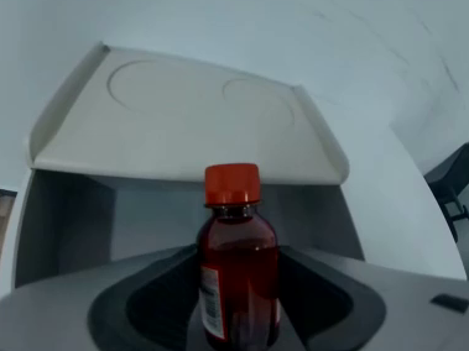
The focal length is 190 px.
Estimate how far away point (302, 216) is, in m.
0.186
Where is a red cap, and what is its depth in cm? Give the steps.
Location: (230, 184)
Endpoints: (231, 163), (233, 205)
Size in pixels = √((233 - 231)² + (205 - 163)²) = 42 px
Actual size ≈ 2.2 cm
Distance from the camera = focal length · actual size / size in pixels = 190 · 2.2 / 42 = 10.0 cm
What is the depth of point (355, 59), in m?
0.341
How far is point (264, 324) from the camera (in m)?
0.081
